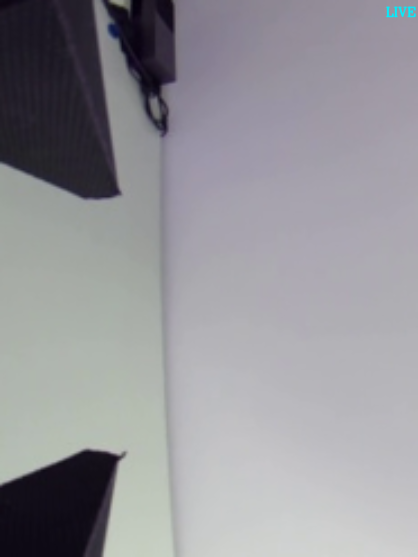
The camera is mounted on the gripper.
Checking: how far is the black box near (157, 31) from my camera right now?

Its depth is about 0.717 m.

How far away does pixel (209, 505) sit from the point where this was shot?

About 0.741 m from the camera.

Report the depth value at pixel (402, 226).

I'd say 0.689 m.

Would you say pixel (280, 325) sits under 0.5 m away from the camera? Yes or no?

no

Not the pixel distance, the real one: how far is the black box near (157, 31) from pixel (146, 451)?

Around 0.811 m, point to point.

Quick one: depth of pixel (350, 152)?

That's 0.733 m.

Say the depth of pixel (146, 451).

Depth: 0.683 m.

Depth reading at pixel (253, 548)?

0.701 m.

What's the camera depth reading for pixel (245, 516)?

0.715 m.

